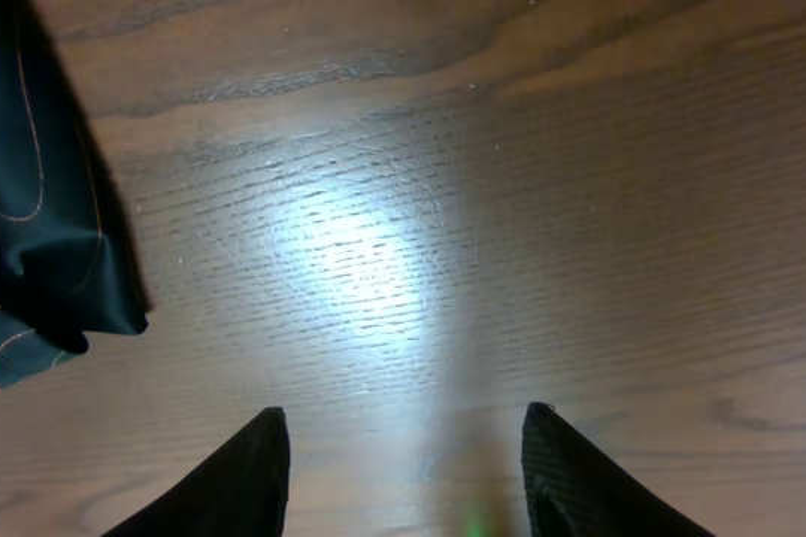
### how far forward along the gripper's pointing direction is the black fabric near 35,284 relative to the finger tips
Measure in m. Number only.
0.103

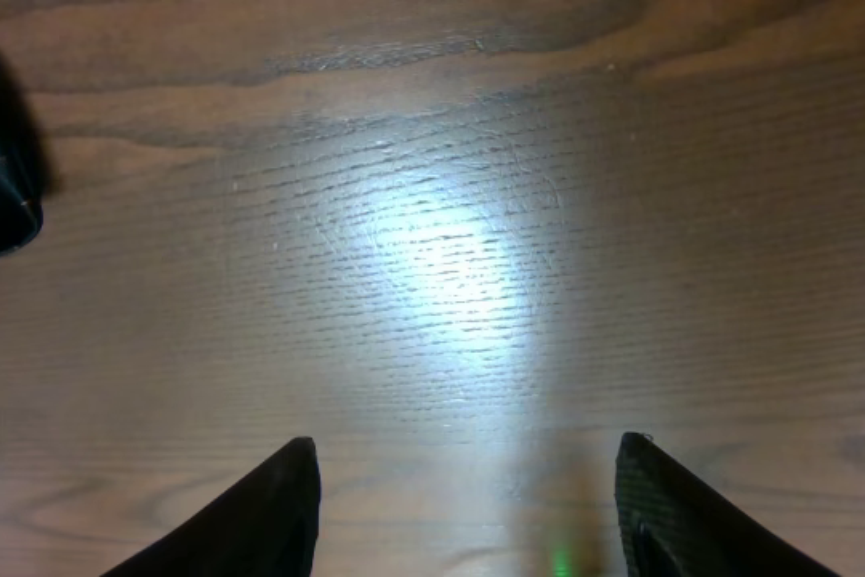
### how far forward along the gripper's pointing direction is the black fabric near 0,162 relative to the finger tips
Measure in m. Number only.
0.106

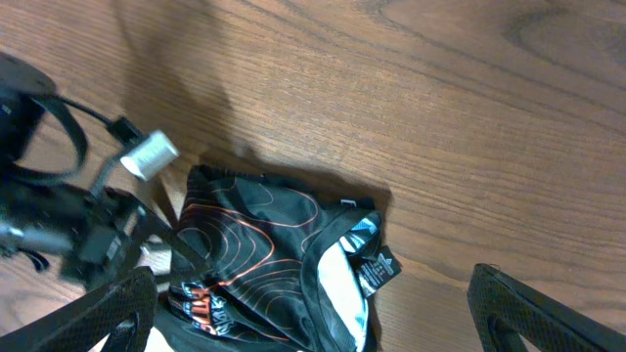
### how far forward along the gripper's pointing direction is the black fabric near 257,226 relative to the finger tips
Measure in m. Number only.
0.185

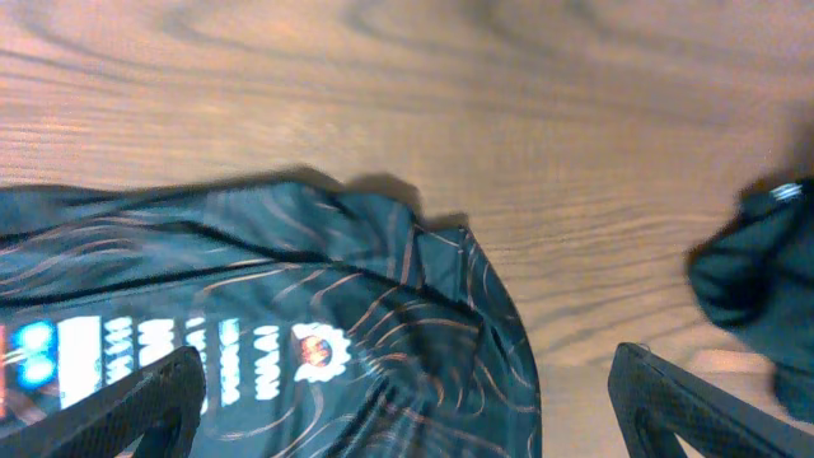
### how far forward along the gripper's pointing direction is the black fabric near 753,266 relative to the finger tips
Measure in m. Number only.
0.191

